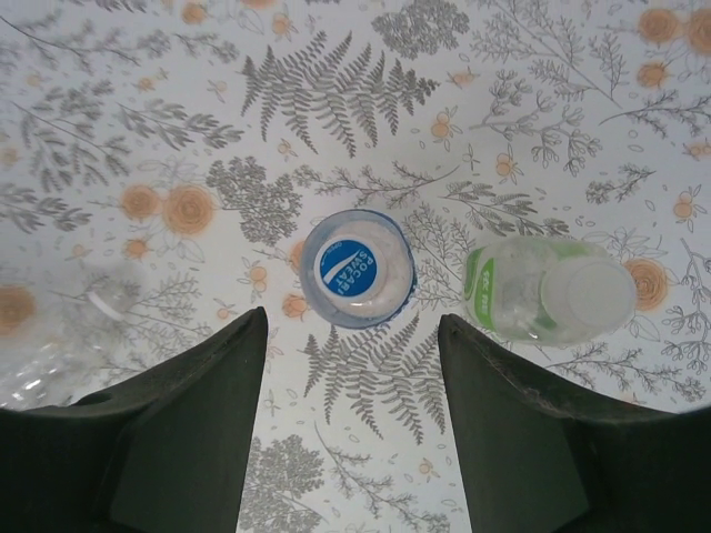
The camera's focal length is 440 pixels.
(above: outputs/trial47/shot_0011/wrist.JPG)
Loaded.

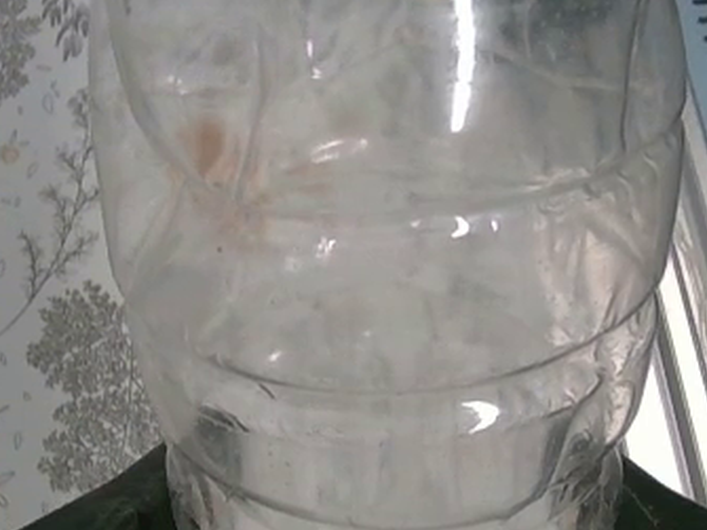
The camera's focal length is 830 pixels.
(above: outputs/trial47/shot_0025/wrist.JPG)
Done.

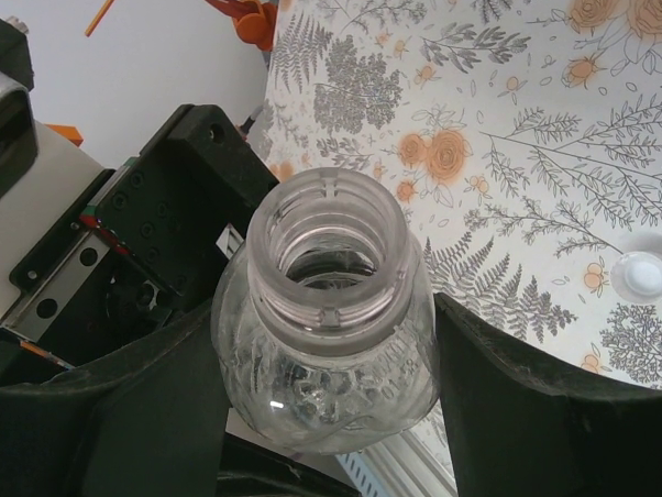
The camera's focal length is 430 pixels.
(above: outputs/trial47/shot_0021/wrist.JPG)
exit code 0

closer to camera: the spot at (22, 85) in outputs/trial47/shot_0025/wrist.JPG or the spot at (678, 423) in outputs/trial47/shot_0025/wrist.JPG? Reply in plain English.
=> Between the spot at (22, 85) in outputs/trial47/shot_0025/wrist.JPG and the spot at (678, 423) in outputs/trial47/shot_0025/wrist.JPG, the one that comes first in depth is the spot at (678, 423) in outputs/trial47/shot_0025/wrist.JPG.
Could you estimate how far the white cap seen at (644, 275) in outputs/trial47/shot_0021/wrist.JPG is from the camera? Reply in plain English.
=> The camera depth at the white cap seen at (644, 275) in outputs/trial47/shot_0021/wrist.JPG is 242 millimeters.
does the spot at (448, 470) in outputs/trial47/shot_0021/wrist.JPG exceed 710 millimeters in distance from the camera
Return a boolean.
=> false
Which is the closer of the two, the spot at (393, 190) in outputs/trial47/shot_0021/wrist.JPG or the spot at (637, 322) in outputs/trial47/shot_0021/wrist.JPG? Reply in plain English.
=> Looking at the spot at (393, 190) in outputs/trial47/shot_0021/wrist.JPG and the spot at (637, 322) in outputs/trial47/shot_0021/wrist.JPG, the camera sits closer to the spot at (637, 322) in outputs/trial47/shot_0021/wrist.JPG.
